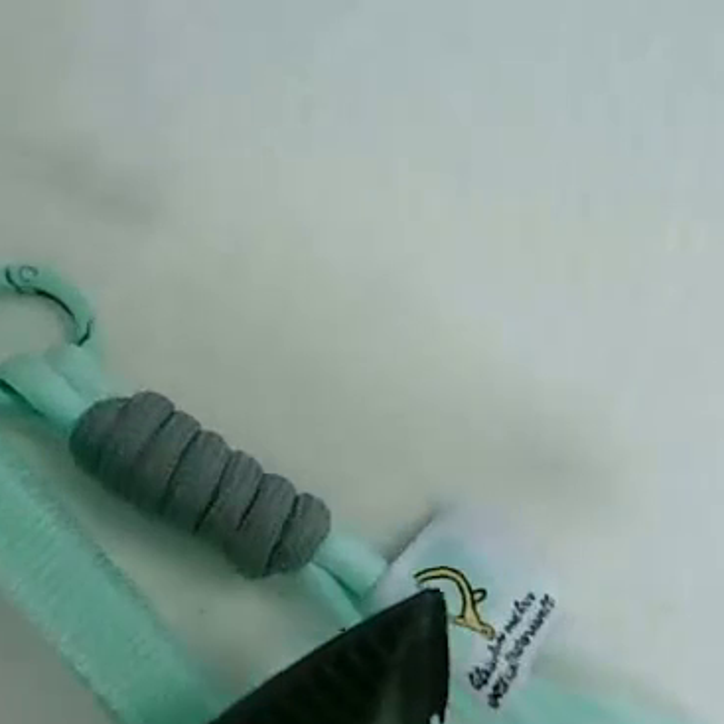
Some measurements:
Could a parallel gripper set to 3 centimetres close around the grey wrapped knot at pixel (198, 476)?
Yes
Based on this photo, what's the distance between the grey wrapped knot at pixel (198, 476) and the white tag at pixel (492, 614), in centimeters?
5.9
I want to know how far the grey wrapped knot at pixel (198, 476) is from the camera. Measure in centimeters.
15.4
Please estimate the real-world length of the grey wrapped knot at pixel (198, 476), taking its longest visible dimension. Measure in centimeters.
4.5
